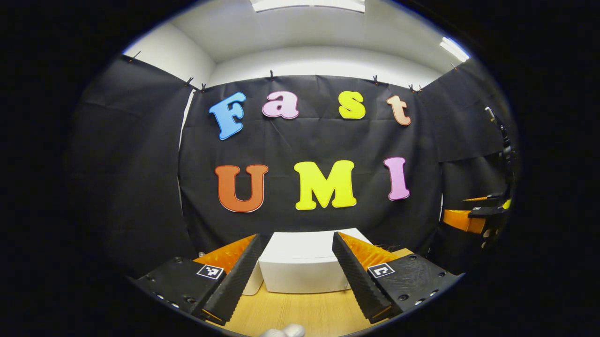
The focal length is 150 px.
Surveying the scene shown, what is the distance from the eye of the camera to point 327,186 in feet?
2.56

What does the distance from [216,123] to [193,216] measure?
0.64m

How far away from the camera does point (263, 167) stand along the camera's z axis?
0.77 metres

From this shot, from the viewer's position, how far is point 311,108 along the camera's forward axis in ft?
2.70

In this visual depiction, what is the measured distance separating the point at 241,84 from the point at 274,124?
462 mm

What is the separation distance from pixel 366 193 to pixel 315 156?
37.6 cm

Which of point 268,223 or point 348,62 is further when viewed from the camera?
point 348,62

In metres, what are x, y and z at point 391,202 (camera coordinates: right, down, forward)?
(0.548, 0.213, 0.750)

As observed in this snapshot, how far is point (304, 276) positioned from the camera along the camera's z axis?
35.7 centimetres

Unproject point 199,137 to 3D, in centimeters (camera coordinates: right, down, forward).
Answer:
(-58.8, -22.1, 72.4)

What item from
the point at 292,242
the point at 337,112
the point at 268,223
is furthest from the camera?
the point at 337,112

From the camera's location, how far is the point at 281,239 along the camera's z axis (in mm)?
543

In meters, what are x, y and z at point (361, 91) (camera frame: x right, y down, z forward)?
(0.444, -0.641, 0.858)

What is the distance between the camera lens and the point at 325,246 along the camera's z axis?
0.46 m

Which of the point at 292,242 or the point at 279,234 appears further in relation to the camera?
the point at 279,234

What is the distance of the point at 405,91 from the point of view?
0.84m

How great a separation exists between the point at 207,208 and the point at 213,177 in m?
0.20

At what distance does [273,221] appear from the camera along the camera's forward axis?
73.7cm

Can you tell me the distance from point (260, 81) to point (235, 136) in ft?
1.57

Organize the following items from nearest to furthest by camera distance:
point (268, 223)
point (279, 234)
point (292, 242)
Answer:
point (292, 242) < point (279, 234) < point (268, 223)

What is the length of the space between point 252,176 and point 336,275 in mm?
640

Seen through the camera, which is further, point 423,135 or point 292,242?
point 423,135

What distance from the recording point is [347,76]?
0.87m
